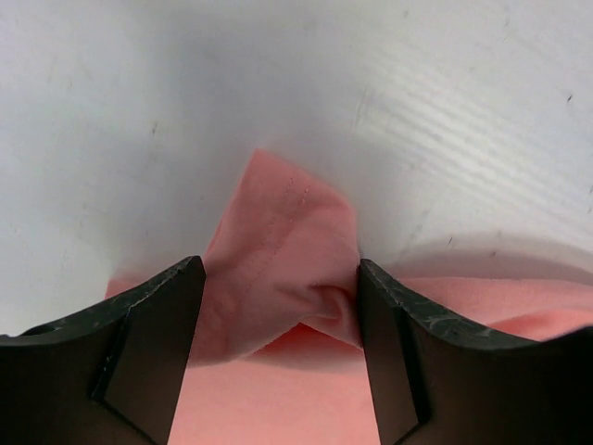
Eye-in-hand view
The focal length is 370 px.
Could you work out how far sideways the hand has to go to line up with the cloth near (x=281, y=259)? [centimetres] Looks like 0.2 cm right.
